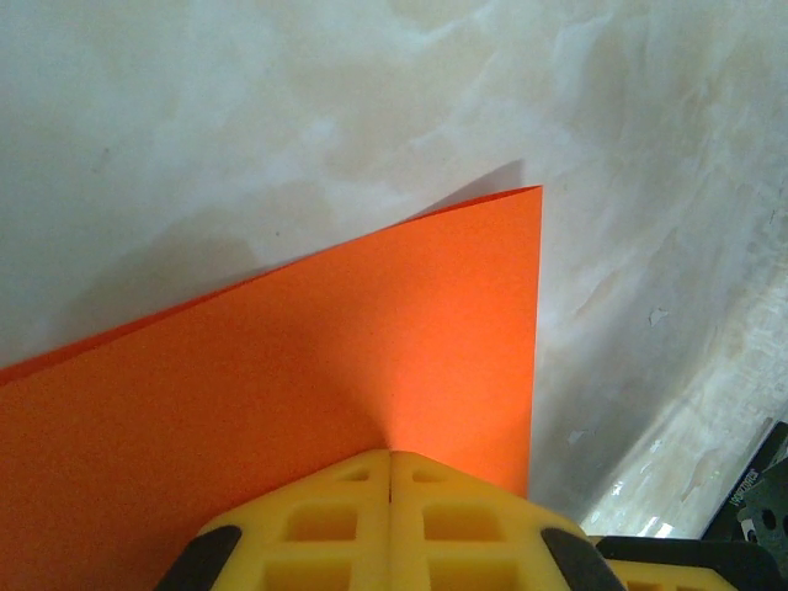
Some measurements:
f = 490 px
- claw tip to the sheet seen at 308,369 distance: 33 millimetres
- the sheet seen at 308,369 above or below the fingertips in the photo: above
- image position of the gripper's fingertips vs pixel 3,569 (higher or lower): higher
